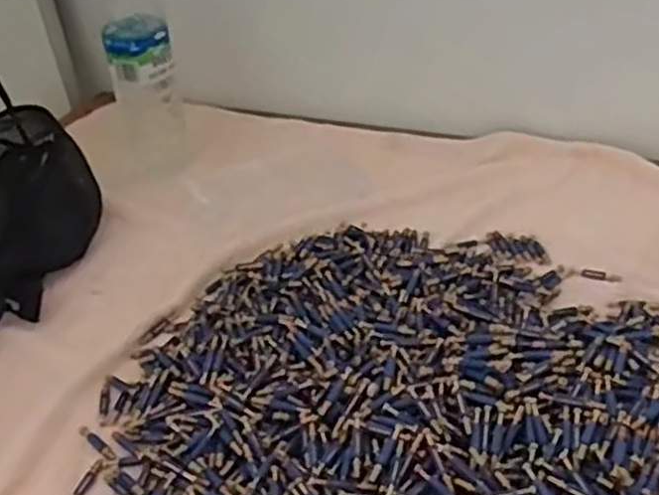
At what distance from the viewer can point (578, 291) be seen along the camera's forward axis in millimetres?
595

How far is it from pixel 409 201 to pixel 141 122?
281 mm

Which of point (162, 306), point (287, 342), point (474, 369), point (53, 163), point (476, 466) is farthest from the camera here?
point (53, 163)

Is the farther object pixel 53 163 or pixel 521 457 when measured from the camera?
pixel 53 163

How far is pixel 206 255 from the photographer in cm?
67.1

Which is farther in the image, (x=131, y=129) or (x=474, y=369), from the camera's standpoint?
(x=131, y=129)

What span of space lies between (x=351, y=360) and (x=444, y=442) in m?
0.089

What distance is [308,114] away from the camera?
842 millimetres

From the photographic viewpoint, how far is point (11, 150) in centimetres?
82.7

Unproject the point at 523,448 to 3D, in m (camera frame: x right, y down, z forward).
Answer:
(0.117, 0.122, 0.461)

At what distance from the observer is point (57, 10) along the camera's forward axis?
95.4 cm

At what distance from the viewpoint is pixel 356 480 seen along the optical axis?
45.2 cm

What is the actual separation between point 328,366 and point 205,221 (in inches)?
9.69

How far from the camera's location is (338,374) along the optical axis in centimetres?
51.4

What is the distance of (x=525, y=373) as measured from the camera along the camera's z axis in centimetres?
49.5

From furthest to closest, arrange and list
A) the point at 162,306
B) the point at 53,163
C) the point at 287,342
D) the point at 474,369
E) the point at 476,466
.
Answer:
the point at 53,163 → the point at 162,306 → the point at 287,342 → the point at 474,369 → the point at 476,466

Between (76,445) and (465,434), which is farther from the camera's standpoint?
(76,445)

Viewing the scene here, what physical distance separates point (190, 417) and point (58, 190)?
0.991 ft

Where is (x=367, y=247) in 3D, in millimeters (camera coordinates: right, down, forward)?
(33, 1, 656)

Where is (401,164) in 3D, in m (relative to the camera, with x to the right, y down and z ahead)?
(0.070, -0.081, 0.757)

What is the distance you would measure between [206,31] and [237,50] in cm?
4.1

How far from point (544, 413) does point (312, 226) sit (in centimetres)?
29.2

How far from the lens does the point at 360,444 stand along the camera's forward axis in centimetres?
46.7
